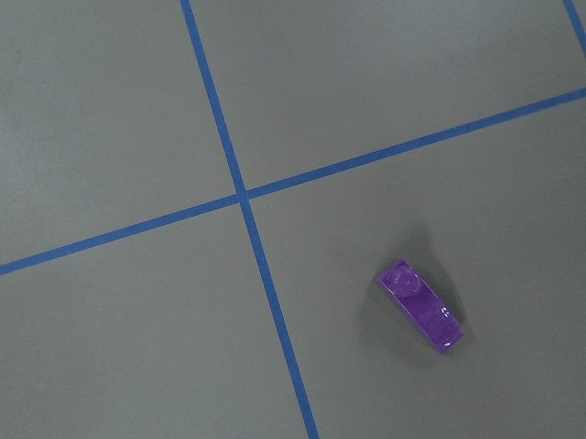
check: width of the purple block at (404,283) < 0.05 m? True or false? true
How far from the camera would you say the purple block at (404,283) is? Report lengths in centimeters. 37.9
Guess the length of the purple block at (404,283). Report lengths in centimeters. 9.4
